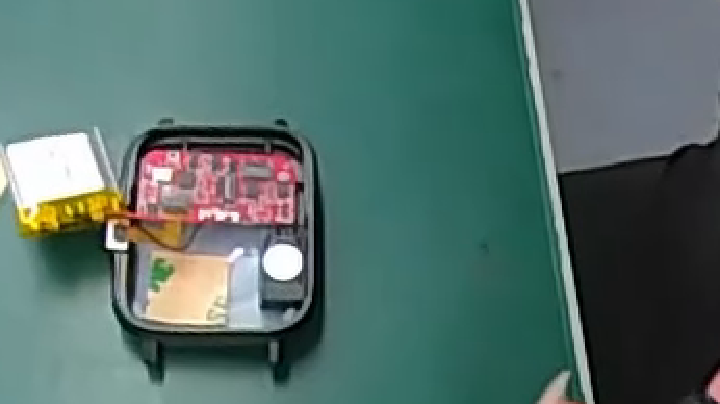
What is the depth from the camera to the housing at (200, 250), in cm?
23.2
